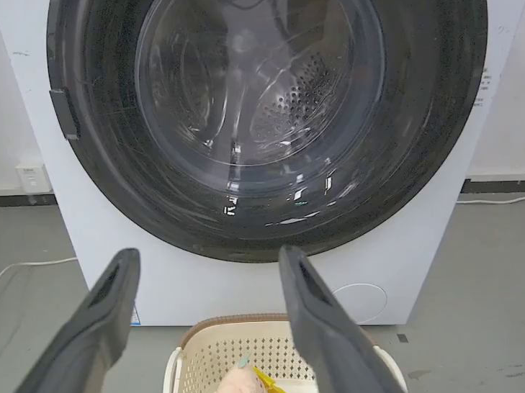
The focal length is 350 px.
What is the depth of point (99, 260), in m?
0.61
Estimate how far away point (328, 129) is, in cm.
48.7
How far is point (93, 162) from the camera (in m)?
0.47
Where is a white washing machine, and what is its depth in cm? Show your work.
Location: (258, 115)
Endpoints: (42, 156), (472, 156)
Span in pixels = 472 - 42 = 430 px
Actual span ≈ 59.6 cm
Distance = focal length × actual span / span in pixels = 350 × 59.6 / 430 = 48.5 cm
